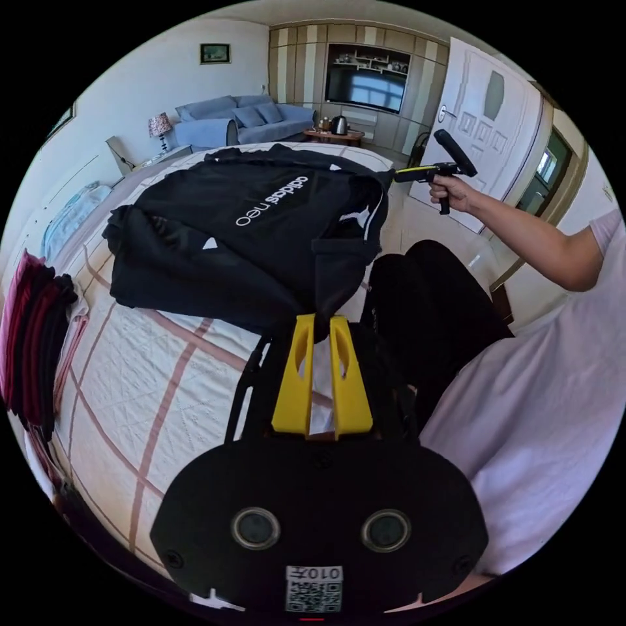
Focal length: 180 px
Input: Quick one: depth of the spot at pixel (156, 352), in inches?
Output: 6.7
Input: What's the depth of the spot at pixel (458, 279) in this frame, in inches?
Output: 12.5
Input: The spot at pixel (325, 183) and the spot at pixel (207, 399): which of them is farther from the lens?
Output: spot at pixel (325, 183)
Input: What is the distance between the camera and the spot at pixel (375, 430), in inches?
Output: 2.4
